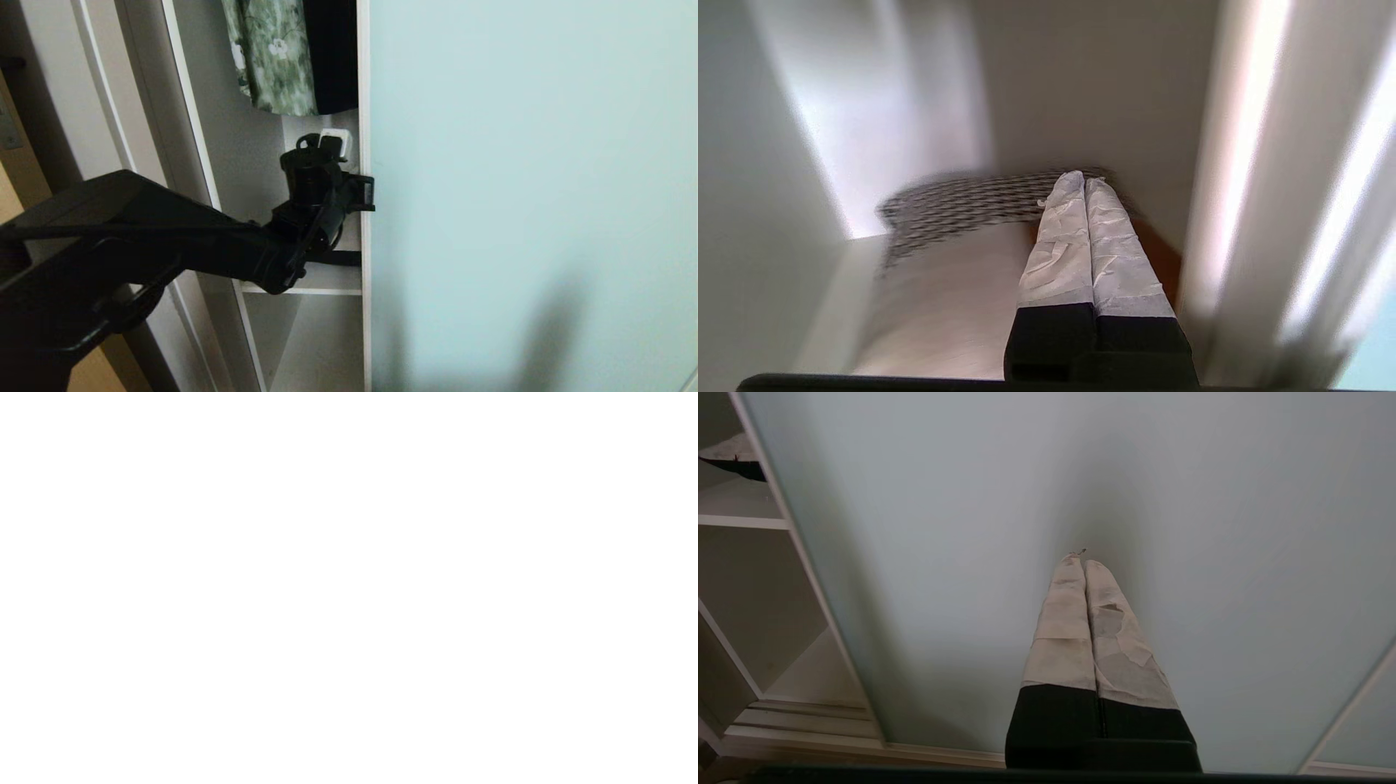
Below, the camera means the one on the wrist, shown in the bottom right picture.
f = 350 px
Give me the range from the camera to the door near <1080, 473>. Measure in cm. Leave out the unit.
43.4
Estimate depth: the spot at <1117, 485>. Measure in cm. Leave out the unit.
43.8
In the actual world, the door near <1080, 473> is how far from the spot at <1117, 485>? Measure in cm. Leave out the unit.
4.9
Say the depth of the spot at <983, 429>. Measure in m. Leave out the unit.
0.414
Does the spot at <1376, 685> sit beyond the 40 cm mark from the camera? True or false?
True
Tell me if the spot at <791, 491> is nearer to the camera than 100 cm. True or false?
True
